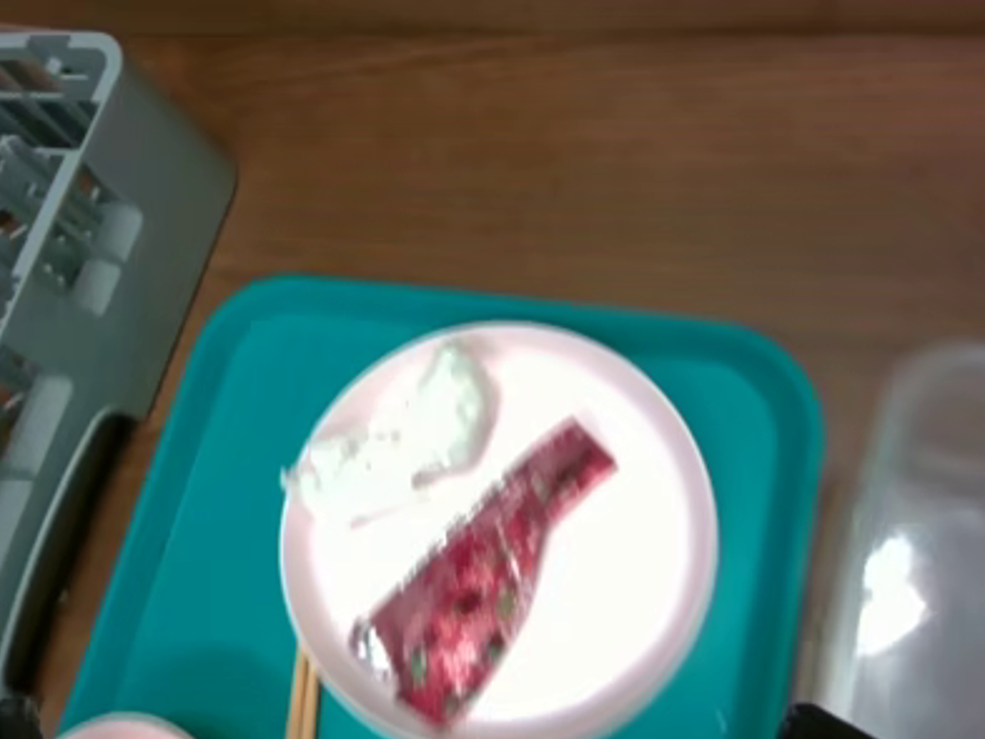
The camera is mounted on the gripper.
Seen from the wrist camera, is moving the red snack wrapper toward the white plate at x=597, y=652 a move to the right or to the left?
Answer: right
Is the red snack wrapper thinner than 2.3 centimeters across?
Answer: no
